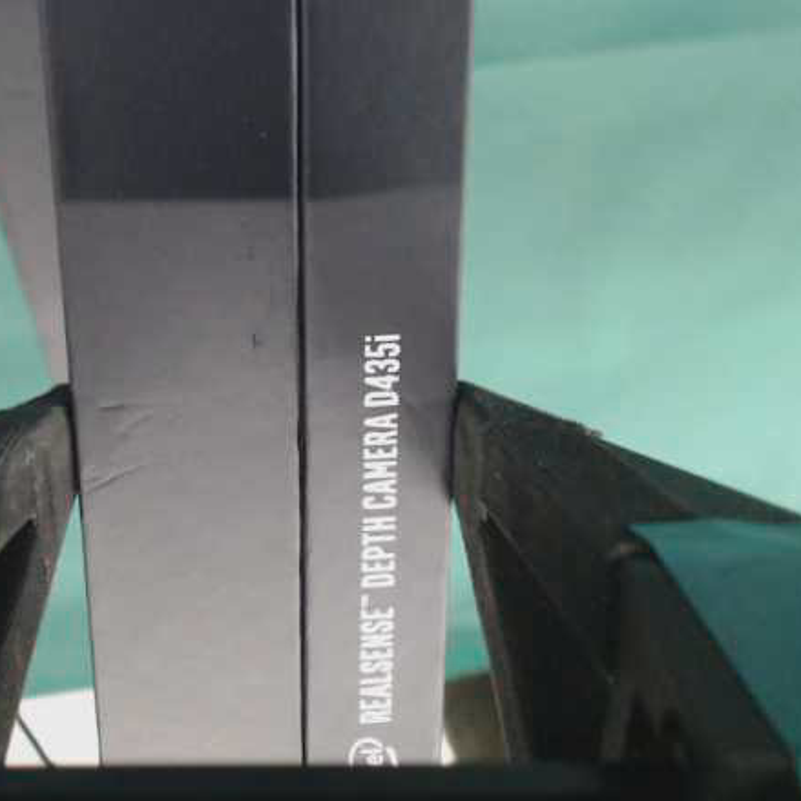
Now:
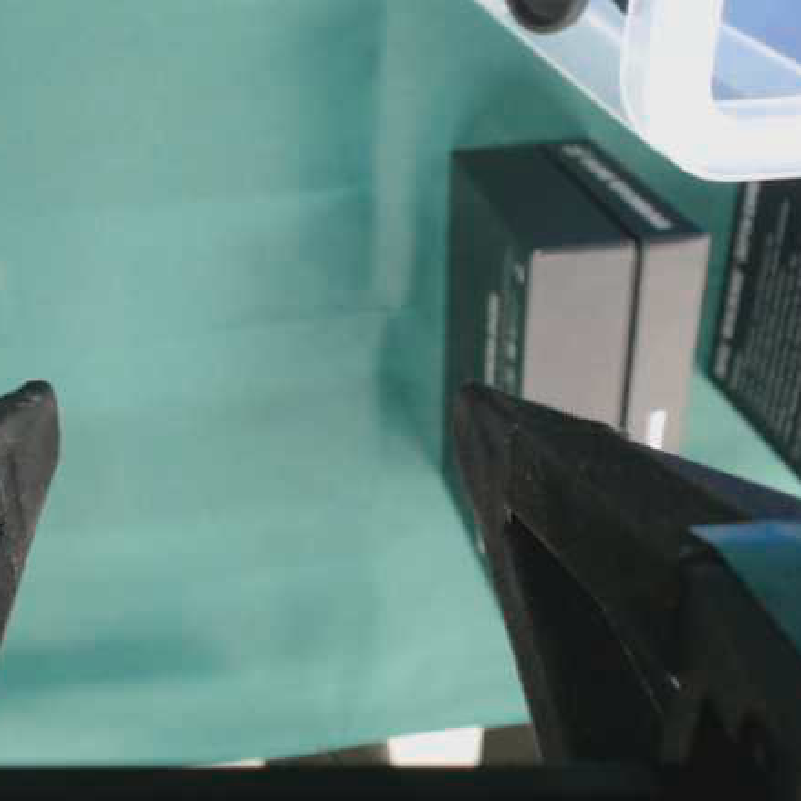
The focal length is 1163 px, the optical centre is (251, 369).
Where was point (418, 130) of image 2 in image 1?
out of view
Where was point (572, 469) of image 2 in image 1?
on the gripper
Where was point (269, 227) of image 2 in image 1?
out of view
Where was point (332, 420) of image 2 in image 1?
out of view
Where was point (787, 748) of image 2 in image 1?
on the gripper
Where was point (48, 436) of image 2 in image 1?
on the gripper
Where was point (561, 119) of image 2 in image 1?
out of view
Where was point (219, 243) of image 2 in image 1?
out of view
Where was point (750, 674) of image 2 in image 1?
on the gripper
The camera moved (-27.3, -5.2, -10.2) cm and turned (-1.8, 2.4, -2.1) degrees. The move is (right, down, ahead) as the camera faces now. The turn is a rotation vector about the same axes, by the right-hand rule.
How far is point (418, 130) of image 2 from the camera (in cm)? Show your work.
Match in image 1: out of view, so can't triangulate
Depth by eye ~ 39.6 cm
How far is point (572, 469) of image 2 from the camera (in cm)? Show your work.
Match in image 1: it moves with the camera, so can't triangulate
Depth by eye ~ 12.1 cm
